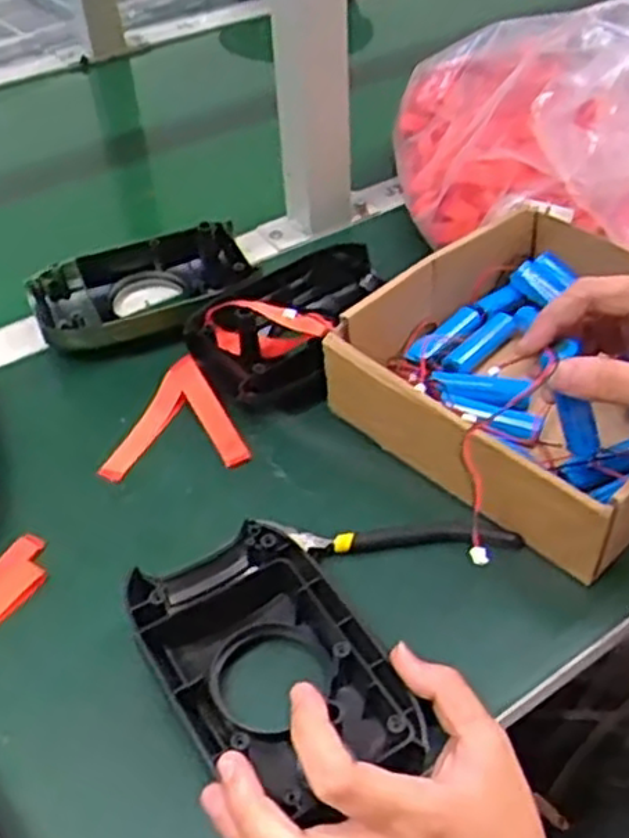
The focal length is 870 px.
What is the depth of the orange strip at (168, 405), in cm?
56.2
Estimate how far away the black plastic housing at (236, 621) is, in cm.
42.3
